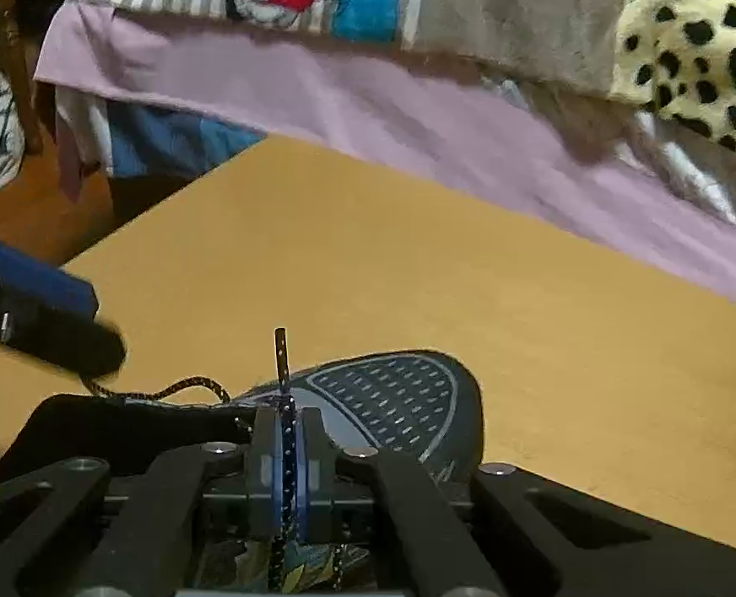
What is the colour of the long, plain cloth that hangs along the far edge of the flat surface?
Pale pink
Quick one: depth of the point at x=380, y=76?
About 55.9cm
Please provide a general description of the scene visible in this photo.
A black gripper in the foreground holds a dark, speckled shoelace upright in front of a dark shoe resting on a yellowish-tan surface. Another blue and black device extends into view from the left. Several fabrics, including a pink cloth and a cream one with black spots, lie across the background.
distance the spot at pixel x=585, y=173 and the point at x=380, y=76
About 20.7cm
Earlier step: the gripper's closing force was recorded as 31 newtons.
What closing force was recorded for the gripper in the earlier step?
The recorded closing force was 31 newtons.
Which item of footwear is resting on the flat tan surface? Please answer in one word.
Shoe
